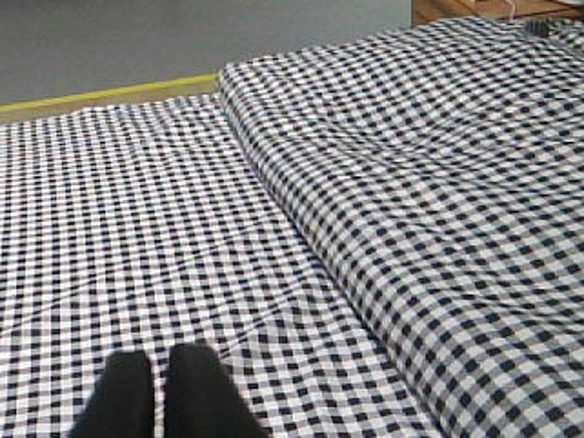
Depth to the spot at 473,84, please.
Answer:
124.7 centimetres
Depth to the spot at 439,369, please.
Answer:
76.5 centimetres
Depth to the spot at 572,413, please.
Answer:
66.9 centimetres
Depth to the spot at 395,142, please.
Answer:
115.9 centimetres
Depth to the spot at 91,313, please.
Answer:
94.7 centimetres
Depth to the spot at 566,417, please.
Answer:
66.7 centimetres
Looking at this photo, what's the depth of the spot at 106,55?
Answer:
341.6 centimetres
